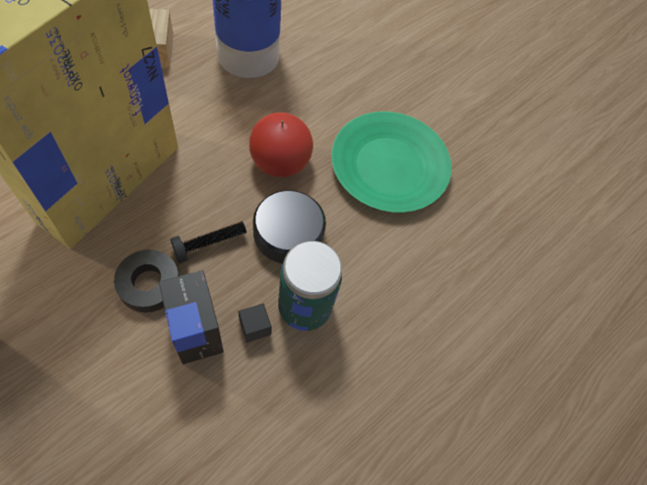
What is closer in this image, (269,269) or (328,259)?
(328,259)

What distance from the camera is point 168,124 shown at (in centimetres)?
67.4

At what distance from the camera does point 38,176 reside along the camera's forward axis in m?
0.535

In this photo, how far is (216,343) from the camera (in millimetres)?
578

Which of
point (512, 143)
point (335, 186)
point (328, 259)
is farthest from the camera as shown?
point (512, 143)

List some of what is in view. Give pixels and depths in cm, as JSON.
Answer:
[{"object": "plate", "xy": [391, 162], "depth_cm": 74.5}, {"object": "box", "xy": [191, 317], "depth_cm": 54.2}, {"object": "block", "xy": [255, 322], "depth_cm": 60.3}]

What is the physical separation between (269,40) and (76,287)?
0.392 metres

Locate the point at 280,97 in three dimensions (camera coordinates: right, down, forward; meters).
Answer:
(-0.059, -0.201, 0.781)

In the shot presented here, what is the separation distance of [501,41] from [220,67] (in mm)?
435

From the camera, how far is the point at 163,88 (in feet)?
2.042

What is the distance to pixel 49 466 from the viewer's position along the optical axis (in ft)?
1.803

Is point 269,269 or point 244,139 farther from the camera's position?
point 244,139

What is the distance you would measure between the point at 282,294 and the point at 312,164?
8.72 inches

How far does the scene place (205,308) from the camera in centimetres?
54.7

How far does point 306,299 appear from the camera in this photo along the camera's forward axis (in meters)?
0.552

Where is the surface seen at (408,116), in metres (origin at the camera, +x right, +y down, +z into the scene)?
(0.116, -0.171, 0.765)

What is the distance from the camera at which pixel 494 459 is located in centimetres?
59.2

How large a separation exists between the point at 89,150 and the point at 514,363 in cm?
51.2
